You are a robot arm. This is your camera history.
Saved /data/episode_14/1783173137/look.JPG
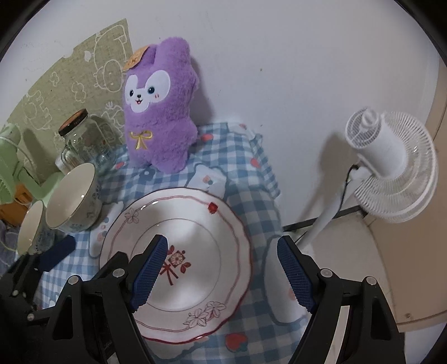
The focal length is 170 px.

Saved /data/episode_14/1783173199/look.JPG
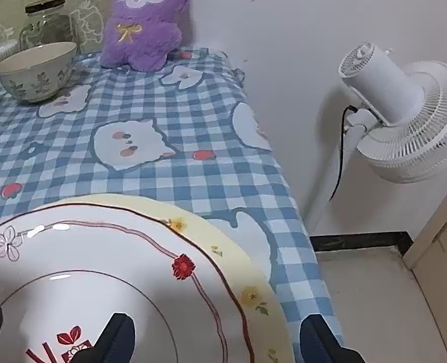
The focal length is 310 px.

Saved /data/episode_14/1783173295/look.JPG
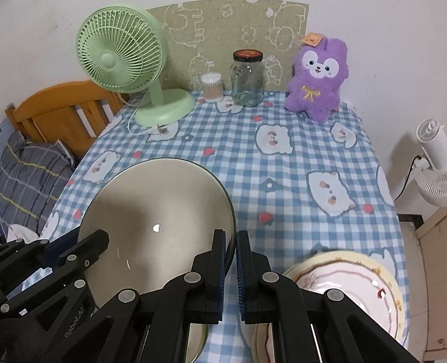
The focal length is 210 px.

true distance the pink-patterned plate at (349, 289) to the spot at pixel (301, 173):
23cm
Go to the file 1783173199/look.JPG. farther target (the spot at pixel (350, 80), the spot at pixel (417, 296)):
the spot at pixel (417, 296)
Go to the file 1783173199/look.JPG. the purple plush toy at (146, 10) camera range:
43cm
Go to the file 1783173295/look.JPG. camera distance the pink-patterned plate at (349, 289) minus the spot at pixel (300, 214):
-11cm
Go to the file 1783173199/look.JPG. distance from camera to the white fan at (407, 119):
51cm
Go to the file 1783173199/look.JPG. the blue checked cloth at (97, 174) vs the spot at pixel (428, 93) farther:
the spot at pixel (428, 93)
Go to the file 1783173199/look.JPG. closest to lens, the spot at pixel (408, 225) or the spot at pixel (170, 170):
the spot at pixel (170, 170)
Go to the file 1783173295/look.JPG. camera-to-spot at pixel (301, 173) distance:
37cm
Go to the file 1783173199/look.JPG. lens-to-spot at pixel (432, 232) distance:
101cm
